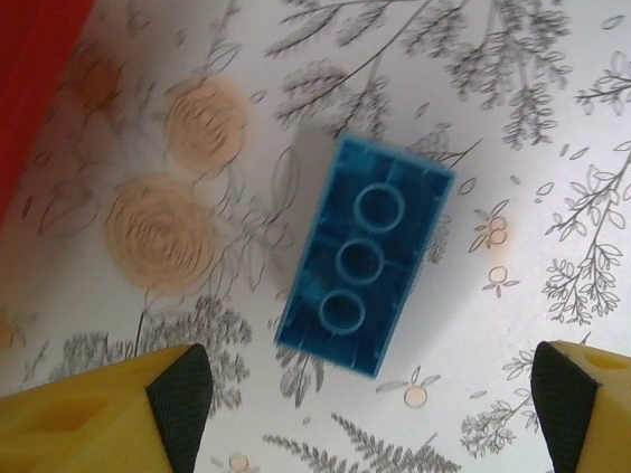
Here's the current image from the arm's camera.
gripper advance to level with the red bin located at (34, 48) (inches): 1.7
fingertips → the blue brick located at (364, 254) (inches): 1.4
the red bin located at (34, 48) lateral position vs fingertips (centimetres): left by 8.3
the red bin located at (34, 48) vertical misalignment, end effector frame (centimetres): up by 6.0
